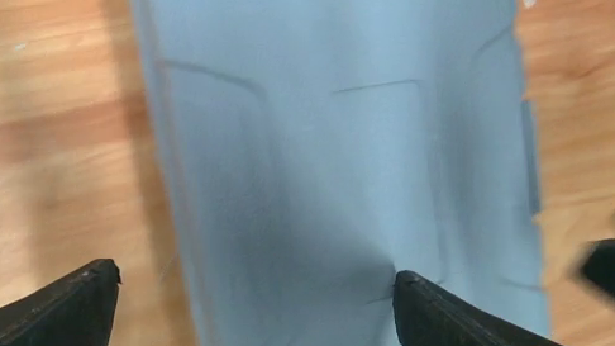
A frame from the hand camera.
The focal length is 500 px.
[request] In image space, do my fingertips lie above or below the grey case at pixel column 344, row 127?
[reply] below
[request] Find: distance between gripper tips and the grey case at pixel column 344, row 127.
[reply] 5.2 centimetres
